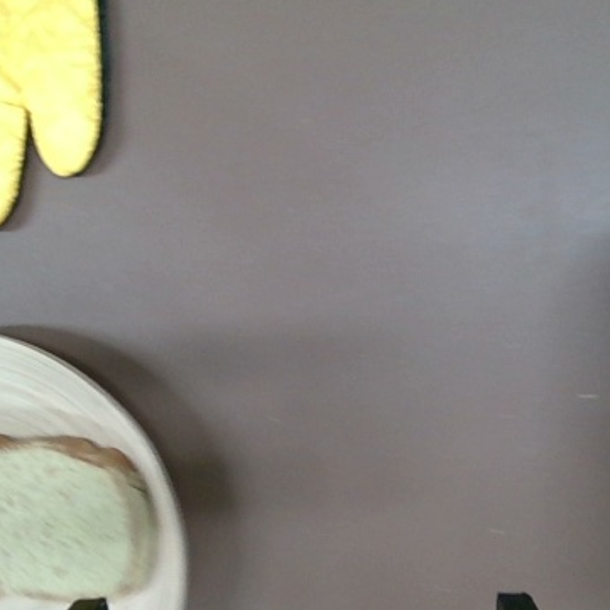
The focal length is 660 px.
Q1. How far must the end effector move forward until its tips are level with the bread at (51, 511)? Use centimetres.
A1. 25.3 centimetres.

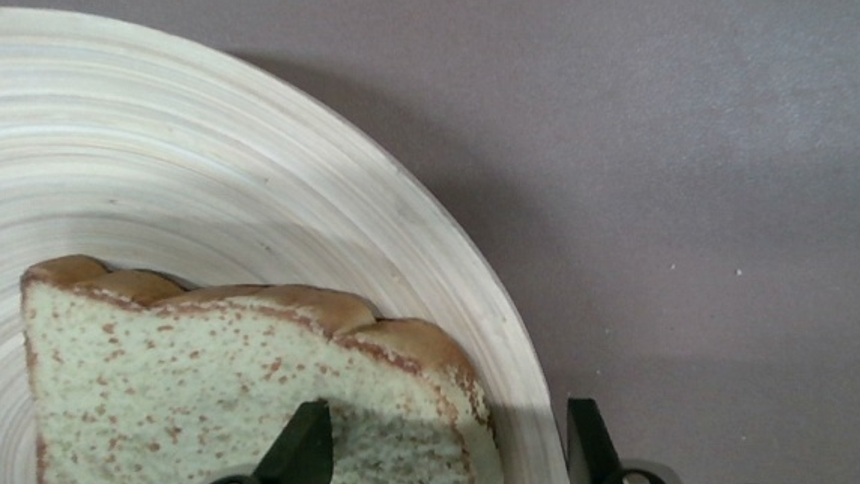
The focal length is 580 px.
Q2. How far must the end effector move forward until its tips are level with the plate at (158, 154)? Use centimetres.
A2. 0.8 centimetres.

